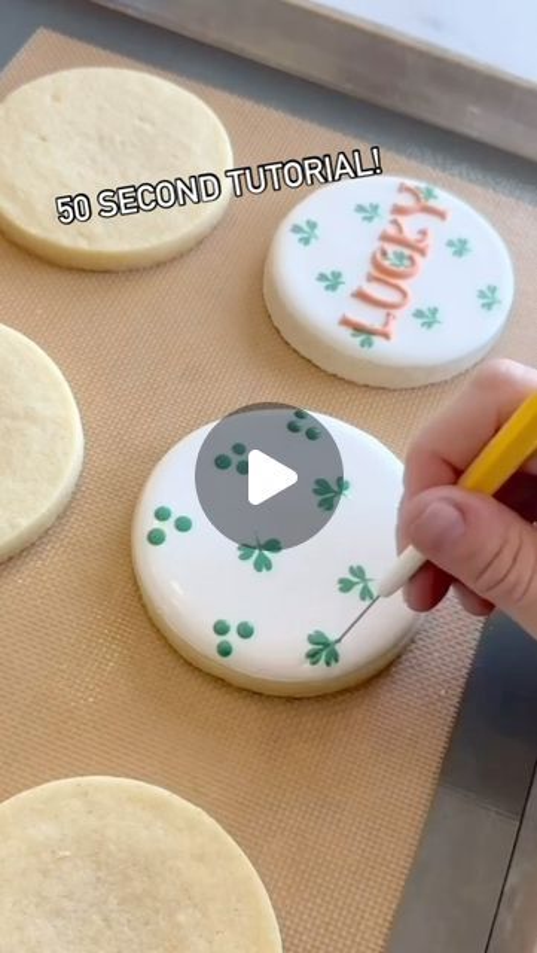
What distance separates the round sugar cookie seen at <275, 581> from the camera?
514 millimeters
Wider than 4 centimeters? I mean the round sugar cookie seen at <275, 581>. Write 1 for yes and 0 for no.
1
